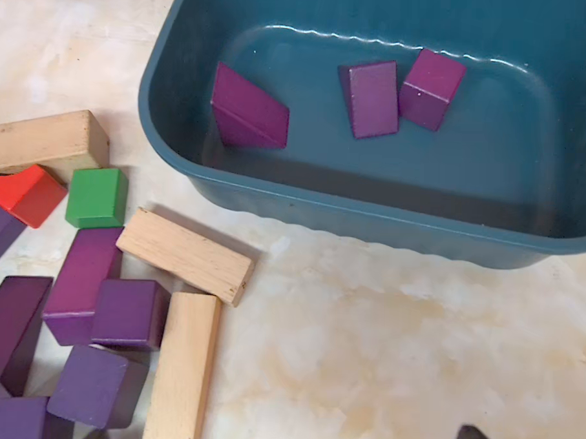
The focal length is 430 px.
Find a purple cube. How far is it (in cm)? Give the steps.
Location: (432, 81)
Endpoints: (406, 78), (452, 100)
Span in the image = √((452 - 406)² + (100 - 78)²) = 51 px
Actual span ≈ 2.9 cm
Distance from the camera = focal length × actual span / span in the image = 430 × 2.9 / 51 = 24.5 cm
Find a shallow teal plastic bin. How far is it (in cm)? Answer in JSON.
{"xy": [531, 181], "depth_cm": 26.2}
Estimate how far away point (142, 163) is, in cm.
28.3
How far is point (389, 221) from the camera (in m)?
0.191
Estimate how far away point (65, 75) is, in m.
0.316
